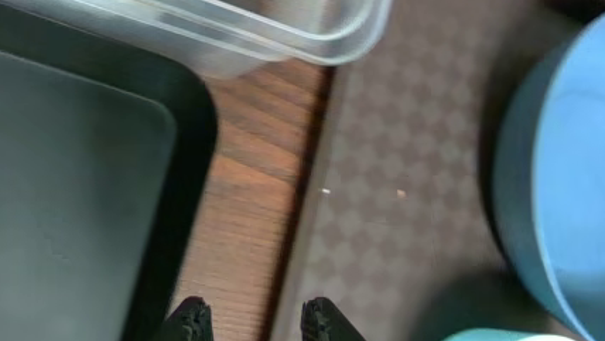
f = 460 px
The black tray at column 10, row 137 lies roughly 144 mm from the fingertips.
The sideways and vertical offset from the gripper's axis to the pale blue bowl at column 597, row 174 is 228 mm right and 70 mm down.
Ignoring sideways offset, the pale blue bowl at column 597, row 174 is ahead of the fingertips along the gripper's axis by 196 mm.
